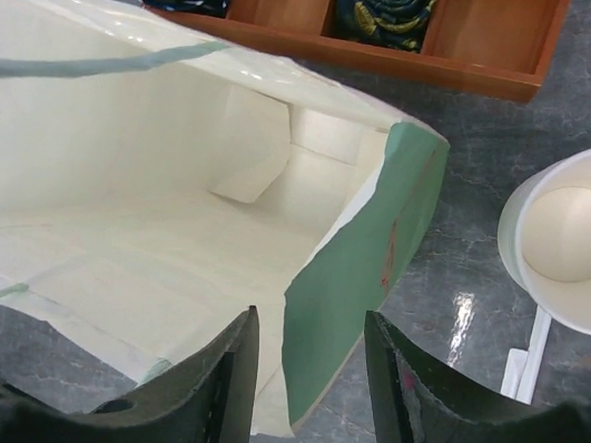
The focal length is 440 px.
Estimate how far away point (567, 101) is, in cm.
34.7
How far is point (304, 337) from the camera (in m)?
0.15
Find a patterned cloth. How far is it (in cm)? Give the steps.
Pixel: (390, 19)
Edges: (337, 21), (427, 21)
Span in the image = 427 − 337 = 90 px
Physical span ≈ 7.2 cm
Distance = focal length × physical span / span in the image = 440 × 7.2 / 90 = 35.2 cm
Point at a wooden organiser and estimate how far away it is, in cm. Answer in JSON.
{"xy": [491, 40], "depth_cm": 35.4}
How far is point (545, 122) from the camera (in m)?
0.35
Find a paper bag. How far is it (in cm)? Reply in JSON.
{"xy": [167, 177], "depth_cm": 35.7}
